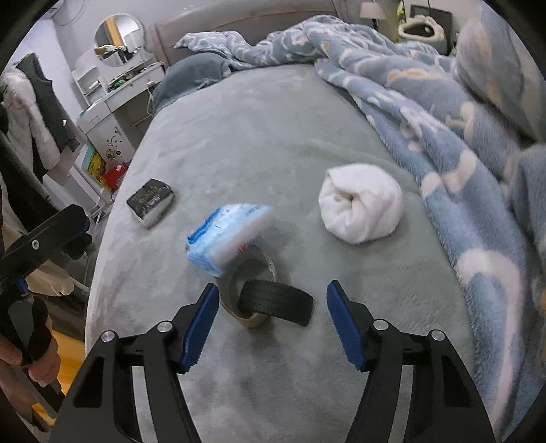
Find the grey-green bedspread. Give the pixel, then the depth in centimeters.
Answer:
[273, 136], 26.9 centimeters

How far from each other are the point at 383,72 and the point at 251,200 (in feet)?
0.969

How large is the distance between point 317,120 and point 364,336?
0.293m

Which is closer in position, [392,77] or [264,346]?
[264,346]

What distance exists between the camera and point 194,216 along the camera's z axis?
0.209m

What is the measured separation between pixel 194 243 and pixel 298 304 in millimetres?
93

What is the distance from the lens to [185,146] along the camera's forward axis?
33.0 cm

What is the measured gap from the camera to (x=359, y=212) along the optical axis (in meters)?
0.129

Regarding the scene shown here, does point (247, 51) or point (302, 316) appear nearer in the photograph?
point (302, 316)

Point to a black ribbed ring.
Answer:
(276, 303)

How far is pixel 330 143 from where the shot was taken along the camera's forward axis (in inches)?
8.75

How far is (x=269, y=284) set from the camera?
0.124 metres

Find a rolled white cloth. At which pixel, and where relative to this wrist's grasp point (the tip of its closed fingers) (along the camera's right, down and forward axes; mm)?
(359,203), offset (57, -54, 0)

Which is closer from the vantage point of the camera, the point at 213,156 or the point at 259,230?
the point at 259,230

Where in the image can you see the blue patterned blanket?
(443,112)

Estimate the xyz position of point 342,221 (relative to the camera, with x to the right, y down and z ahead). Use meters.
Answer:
(0.049, -0.006, 0.139)

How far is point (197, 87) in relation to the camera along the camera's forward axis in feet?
2.191

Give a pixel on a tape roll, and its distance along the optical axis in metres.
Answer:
(226,291), 0.151 metres

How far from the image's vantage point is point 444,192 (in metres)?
0.138

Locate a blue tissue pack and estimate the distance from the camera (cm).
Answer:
(226, 235), 12.4 cm

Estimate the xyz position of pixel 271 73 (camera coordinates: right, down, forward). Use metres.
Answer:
(-0.003, -0.531, 0.568)

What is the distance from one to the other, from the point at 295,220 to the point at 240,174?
3.83 inches

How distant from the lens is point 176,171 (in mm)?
280
